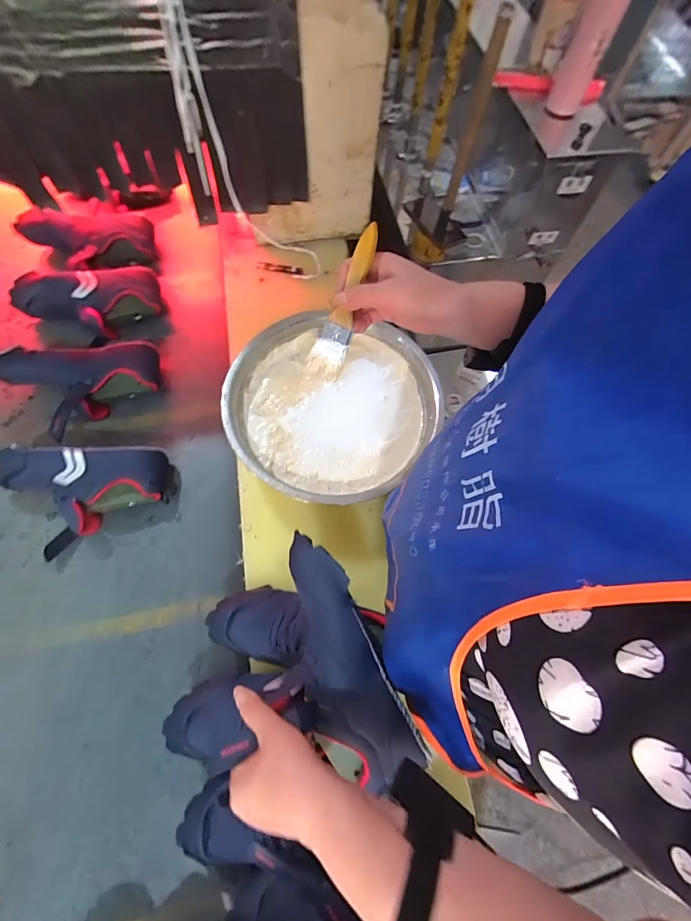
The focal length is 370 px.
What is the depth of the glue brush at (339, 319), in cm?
39.1
